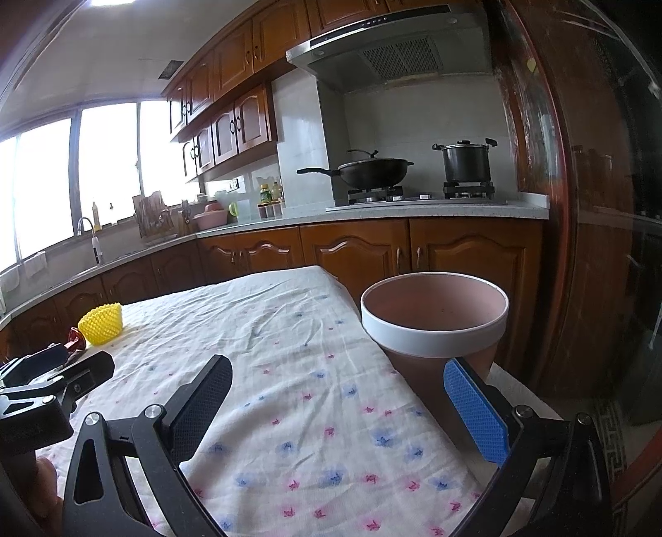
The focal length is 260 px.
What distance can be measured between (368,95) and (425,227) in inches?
38.44

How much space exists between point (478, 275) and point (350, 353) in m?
0.648

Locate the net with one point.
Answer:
(101, 324)

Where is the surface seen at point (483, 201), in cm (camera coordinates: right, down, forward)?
(49.7, -27.5, 72.4)

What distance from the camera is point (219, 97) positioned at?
1186 millimetres

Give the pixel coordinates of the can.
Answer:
(76, 338)

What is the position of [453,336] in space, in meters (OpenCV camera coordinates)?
(0.115, 0.052, 0.228)

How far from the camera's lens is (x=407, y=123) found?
112.3 centimetres

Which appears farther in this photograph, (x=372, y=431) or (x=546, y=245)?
(x=546, y=245)

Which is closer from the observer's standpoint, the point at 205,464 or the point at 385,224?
the point at 205,464

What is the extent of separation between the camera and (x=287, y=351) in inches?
11.18

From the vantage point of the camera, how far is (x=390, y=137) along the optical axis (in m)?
1.199

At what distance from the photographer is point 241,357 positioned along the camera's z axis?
280 mm

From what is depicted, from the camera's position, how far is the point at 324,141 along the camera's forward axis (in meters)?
1.144

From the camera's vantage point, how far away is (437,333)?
0.760ft

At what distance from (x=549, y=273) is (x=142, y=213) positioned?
2270mm

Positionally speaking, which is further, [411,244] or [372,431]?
[411,244]

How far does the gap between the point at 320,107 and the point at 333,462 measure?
1392mm

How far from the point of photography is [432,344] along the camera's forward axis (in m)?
0.236
